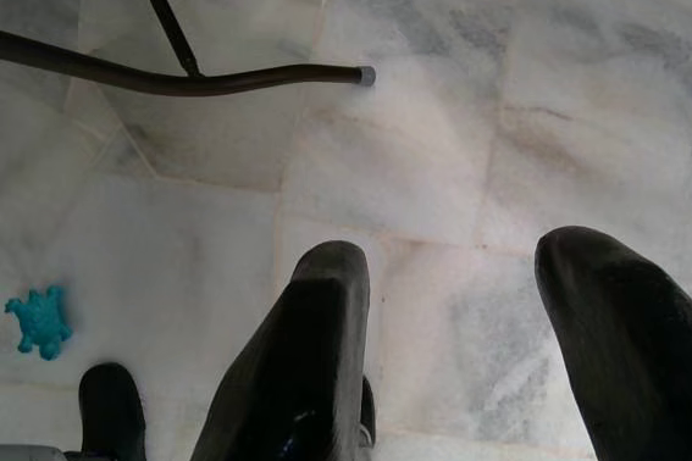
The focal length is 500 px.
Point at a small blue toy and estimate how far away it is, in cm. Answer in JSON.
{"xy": [42, 316], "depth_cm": 62.0}
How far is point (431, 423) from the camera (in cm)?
64.7
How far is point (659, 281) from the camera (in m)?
0.07
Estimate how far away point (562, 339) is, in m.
0.10
